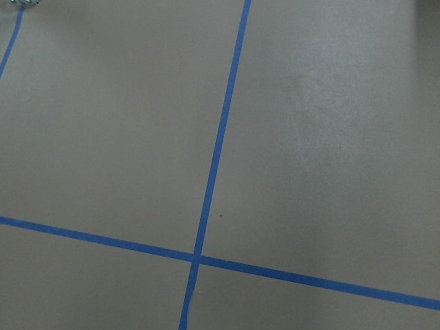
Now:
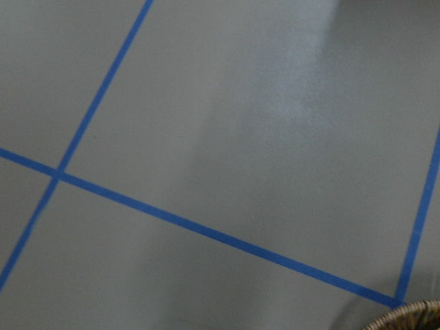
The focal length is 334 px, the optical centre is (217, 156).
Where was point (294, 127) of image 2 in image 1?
out of view
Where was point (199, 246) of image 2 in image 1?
out of view
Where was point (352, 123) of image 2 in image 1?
out of view
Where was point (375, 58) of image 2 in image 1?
out of view
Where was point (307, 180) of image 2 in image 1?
out of view
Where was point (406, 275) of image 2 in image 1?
out of view
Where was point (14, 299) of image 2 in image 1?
out of view
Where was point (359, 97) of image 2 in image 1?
out of view
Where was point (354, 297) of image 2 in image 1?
out of view
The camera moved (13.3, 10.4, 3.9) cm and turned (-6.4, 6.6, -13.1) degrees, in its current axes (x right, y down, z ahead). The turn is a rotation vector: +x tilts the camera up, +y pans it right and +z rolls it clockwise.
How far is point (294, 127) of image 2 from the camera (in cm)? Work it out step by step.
Match in image 1: out of view, so can't triangulate
Depth by eye ≈ 37.0 cm
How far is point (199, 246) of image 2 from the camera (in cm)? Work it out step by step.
Match in image 1: out of view, so can't triangulate
Depth by eye ≈ 34.7 cm
